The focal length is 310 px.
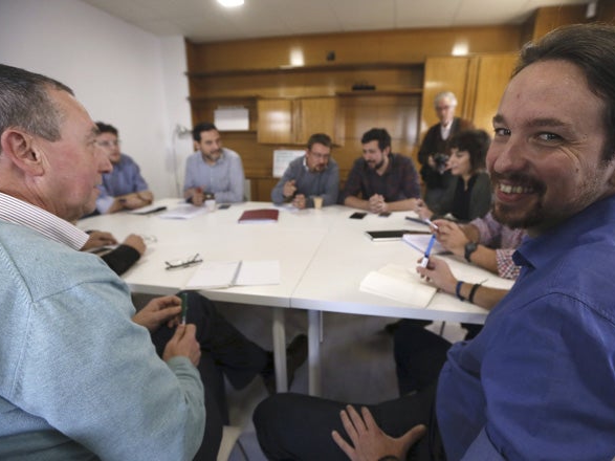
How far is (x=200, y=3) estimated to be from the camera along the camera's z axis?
351 cm

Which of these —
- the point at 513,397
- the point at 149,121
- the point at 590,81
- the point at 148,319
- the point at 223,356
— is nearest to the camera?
the point at 513,397

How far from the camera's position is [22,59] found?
118 inches

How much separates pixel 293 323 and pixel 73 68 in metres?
3.69

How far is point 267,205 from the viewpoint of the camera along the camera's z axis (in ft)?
8.66

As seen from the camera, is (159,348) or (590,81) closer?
(590,81)

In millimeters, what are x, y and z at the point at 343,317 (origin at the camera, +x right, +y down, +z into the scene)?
(271, 655, 2279)

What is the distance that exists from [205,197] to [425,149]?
2.61 m

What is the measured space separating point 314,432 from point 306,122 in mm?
4286

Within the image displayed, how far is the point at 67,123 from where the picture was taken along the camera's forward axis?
69cm

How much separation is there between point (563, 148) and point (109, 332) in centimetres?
90

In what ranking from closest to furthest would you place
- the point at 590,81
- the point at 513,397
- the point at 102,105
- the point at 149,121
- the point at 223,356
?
the point at 513,397
the point at 590,81
the point at 223,356
the point at 102,105
the point at 149,121

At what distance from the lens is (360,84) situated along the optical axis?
4.35 meters

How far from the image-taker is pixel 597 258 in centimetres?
48

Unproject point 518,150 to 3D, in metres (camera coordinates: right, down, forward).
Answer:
(0.44, -0.17, 0.62)

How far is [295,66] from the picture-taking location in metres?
4.42

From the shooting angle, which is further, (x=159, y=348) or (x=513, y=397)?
(x=159, y=348)

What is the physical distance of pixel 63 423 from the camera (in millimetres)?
506

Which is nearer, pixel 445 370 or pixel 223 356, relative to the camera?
pixel 445 370

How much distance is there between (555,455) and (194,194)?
2.56 meters

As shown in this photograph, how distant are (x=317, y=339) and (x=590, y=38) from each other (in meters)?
1.14

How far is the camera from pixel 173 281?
1211 millimetres

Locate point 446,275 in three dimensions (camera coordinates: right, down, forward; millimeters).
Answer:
(481, 153, 1031)
